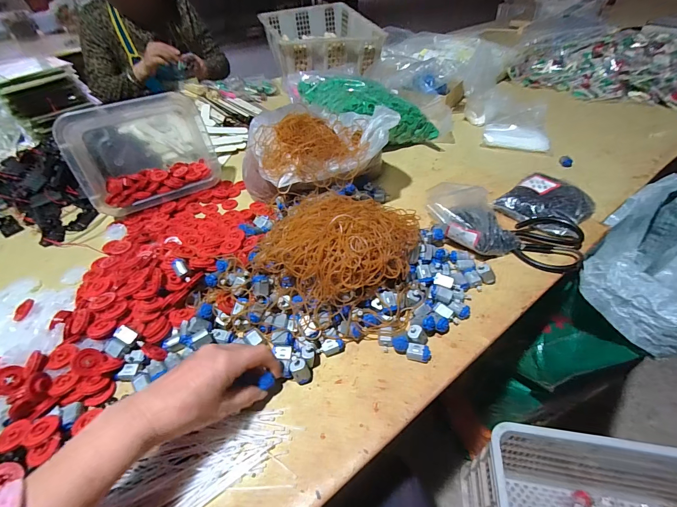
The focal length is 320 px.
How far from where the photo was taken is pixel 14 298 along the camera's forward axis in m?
0.479

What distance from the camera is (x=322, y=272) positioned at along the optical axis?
1.309ft

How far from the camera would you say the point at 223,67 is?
126.4cm

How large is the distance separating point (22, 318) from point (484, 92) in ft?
3.456

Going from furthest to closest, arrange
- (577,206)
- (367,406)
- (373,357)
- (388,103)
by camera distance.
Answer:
(388,103), (577,206), (373,357), (367,406)

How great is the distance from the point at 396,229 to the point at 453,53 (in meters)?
0.903

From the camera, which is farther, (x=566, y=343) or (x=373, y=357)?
(x=566, y=343)

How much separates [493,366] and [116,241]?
2.718 ft

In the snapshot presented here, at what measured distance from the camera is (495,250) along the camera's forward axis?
19.59 inches

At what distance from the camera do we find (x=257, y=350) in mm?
343

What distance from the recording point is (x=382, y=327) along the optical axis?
416 millimetres

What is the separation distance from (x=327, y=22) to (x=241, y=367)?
139.2cm

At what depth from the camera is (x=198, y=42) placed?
1.202 metres

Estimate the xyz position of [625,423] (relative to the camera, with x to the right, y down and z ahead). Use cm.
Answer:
(85.9, 50.8, 96.3)

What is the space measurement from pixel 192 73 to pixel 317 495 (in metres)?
1.242

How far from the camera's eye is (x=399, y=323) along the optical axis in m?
0.425

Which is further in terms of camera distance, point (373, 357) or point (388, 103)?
point (388, 103)

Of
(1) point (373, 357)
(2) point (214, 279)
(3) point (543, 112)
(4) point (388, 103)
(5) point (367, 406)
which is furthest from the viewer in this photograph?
(3) point (543, 112)

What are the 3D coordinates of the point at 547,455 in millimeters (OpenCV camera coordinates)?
(494, 478, 762)

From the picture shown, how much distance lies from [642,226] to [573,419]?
2.054ft

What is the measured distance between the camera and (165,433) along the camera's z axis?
27.2 centimetres

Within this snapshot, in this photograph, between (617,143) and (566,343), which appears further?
(617,143)

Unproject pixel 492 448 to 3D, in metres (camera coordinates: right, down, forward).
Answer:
(0.327, 0.412, 0.681)
